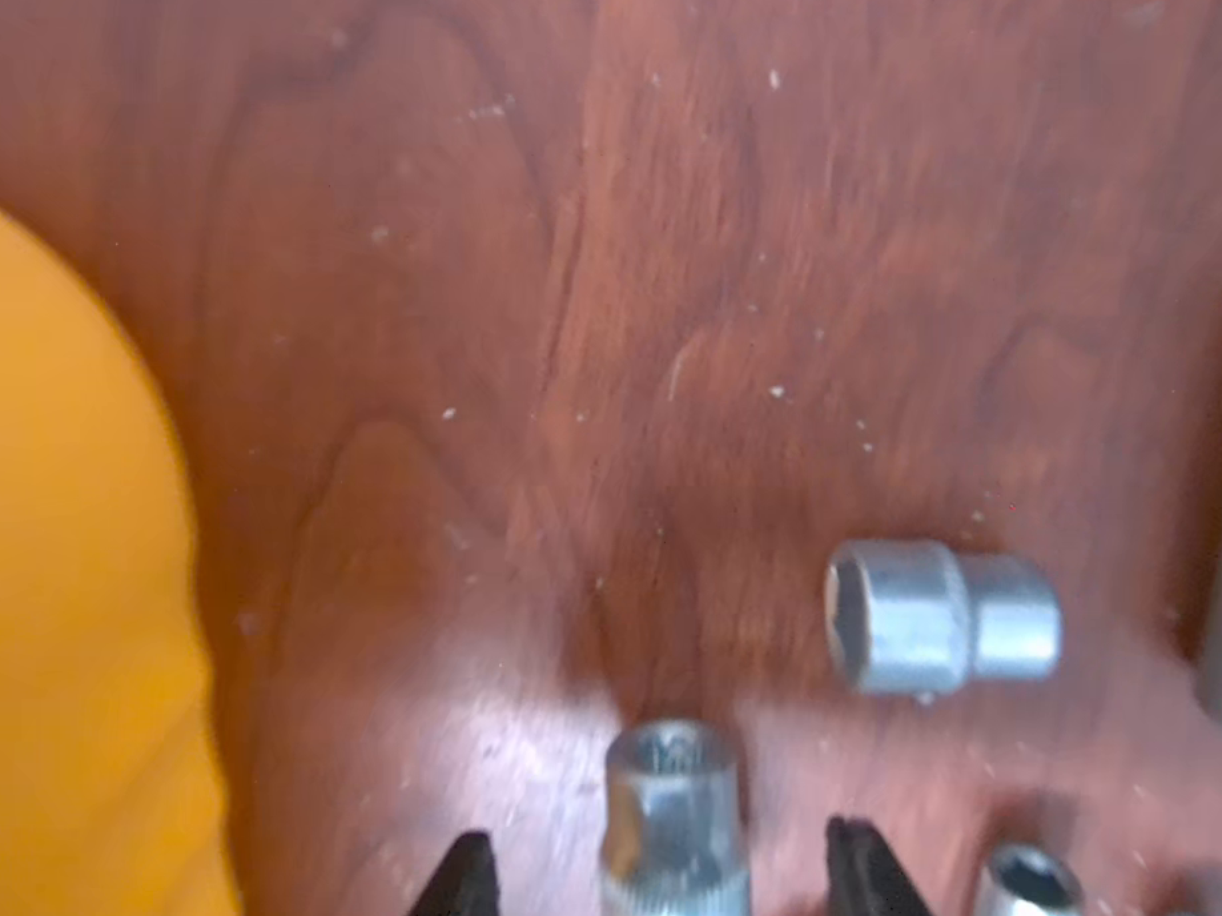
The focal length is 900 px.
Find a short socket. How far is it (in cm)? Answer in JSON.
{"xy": [674, 879], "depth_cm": 10.0}
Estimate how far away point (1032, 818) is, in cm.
11.3
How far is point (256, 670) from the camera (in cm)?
11.1
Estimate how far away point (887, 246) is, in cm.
10.0
